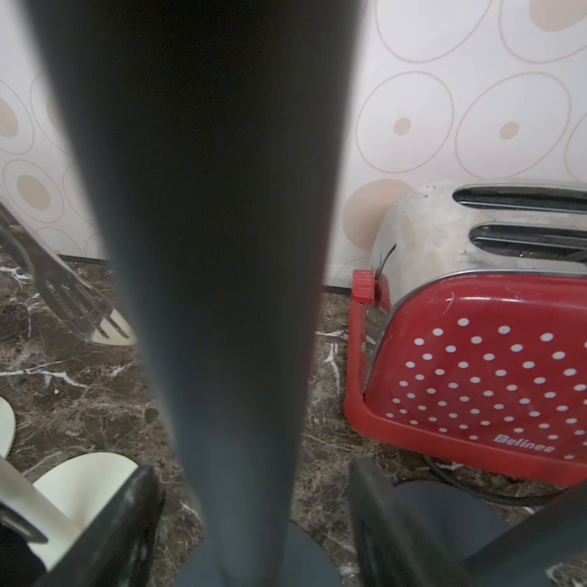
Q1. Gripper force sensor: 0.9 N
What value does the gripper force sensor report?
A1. 0.9 N

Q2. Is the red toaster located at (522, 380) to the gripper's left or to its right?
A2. right

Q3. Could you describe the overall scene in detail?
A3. A red toaster with white polka dots and a silver top stands on a dark brown marbled surface, in front of a pale wall patterned with circles. A slotted utensil and pale, rounded items are visible on the left. A dark, out-of-focus column obscures the middle of the view, and further dark items appear along the lower edge.

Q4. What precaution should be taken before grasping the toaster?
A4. Ensure it is unplugged and cool.

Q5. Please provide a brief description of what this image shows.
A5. The image shows a close view of a dark marbled surface with a red and silver toaster, kitchen utensils and a large, blurred dark object in the foreground.

